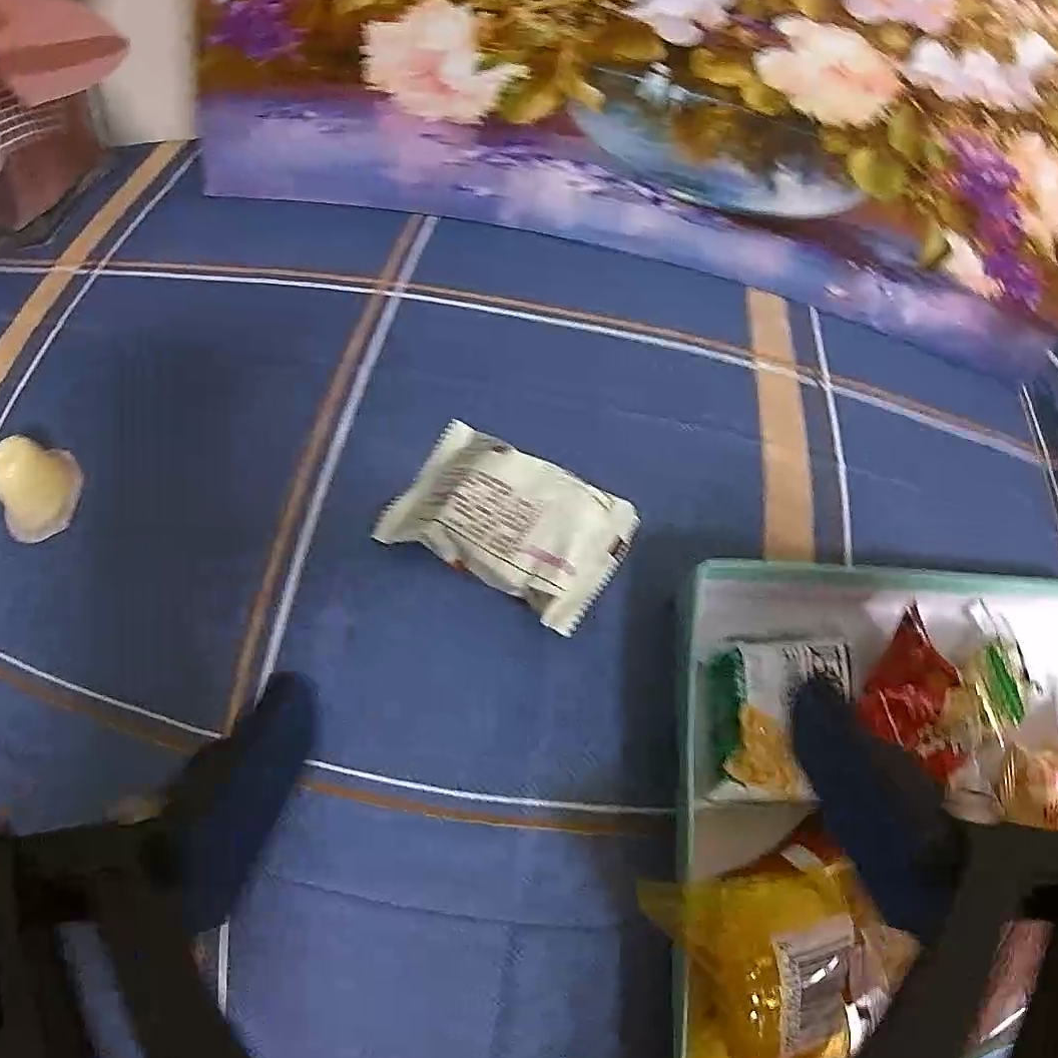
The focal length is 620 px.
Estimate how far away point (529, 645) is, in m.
0.225
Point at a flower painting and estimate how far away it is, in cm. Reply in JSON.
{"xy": [877, 72], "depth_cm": 22.4}
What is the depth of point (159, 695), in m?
0.190
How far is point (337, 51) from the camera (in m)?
0.248
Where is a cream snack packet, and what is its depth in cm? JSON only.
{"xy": [537, 533], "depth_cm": 22.6}
